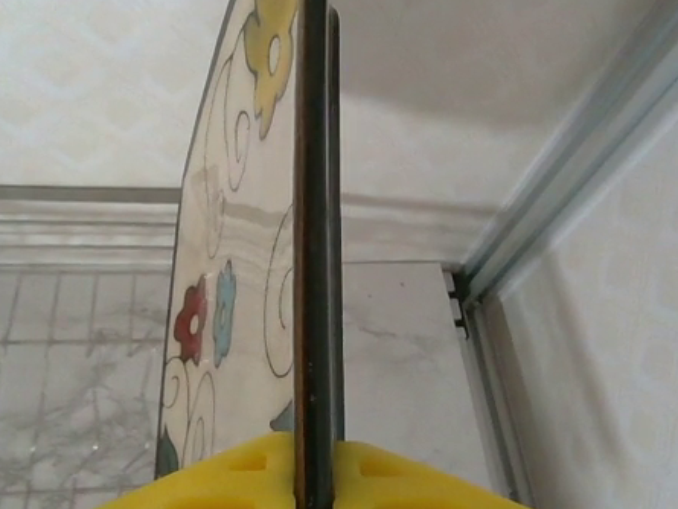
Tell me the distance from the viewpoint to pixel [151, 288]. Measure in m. 0.510
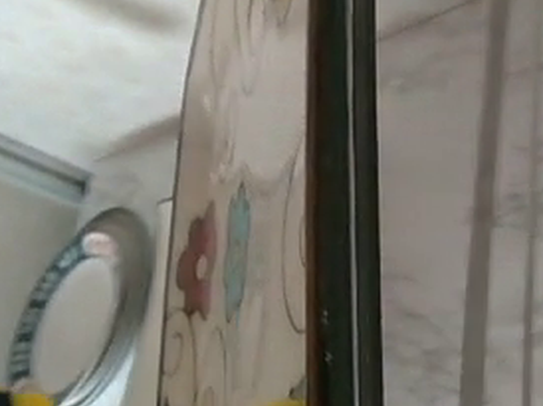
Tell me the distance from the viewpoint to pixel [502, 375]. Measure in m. 0.420
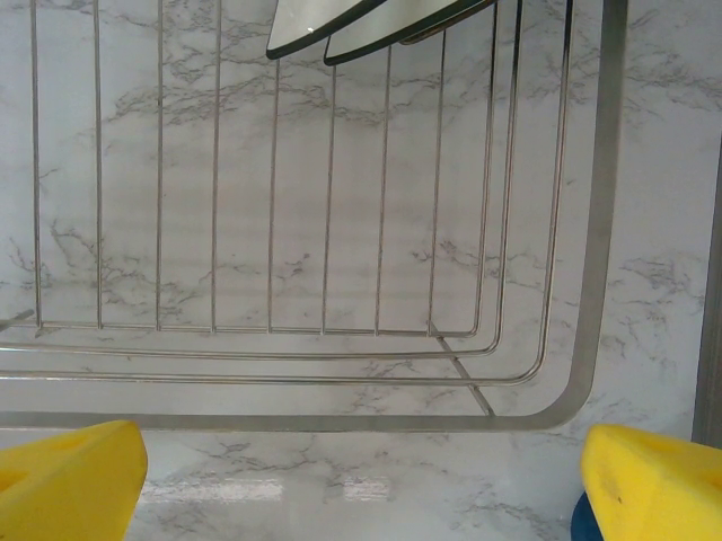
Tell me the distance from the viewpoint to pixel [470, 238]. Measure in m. 0.277
